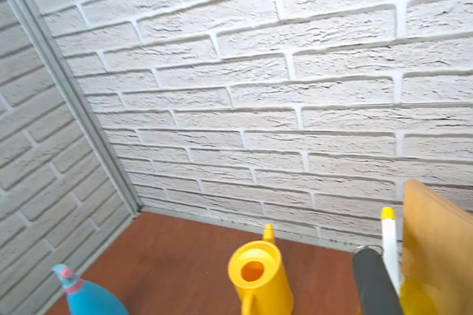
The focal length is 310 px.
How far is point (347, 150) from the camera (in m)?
0.586
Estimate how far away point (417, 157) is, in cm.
53.6
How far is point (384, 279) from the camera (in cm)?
24.7
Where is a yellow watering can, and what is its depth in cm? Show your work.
Location: (256, 272)
Opposite edges: (236, 290), (286, 274)
Size in the image = sqrt((286 - 236)^2 + (290 - 274)^2) = 52 px
Physical size ≈ 8.9 cm
Distance = focal length * physical size / size in the image = 310 * 8.9 / 52 = 53.1 cm
